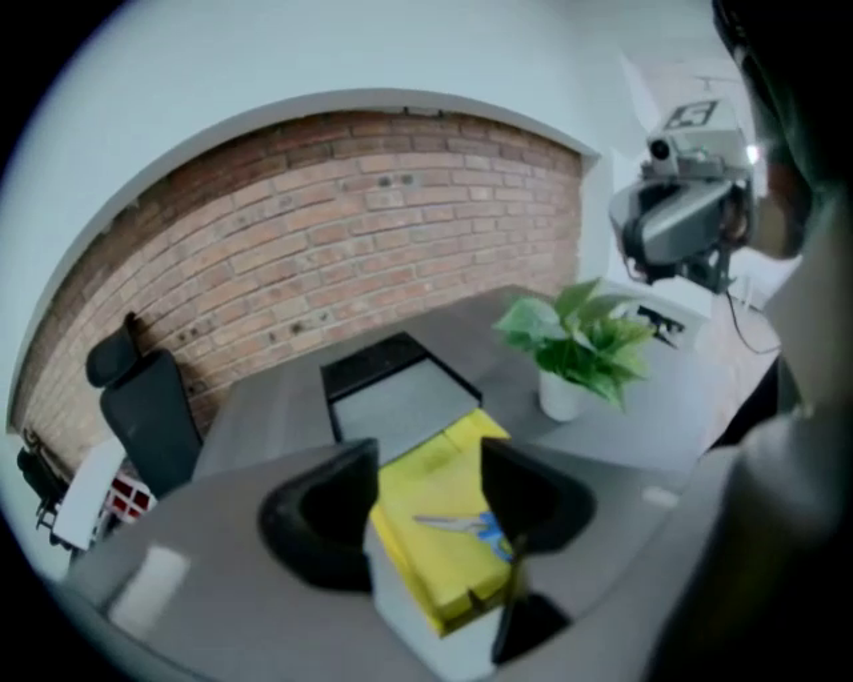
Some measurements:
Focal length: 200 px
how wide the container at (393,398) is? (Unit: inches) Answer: 8.3 in
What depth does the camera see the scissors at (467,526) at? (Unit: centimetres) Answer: 17.0 cm
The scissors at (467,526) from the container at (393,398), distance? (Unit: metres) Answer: 0.199 m
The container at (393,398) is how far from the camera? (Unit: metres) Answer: 0.305 m
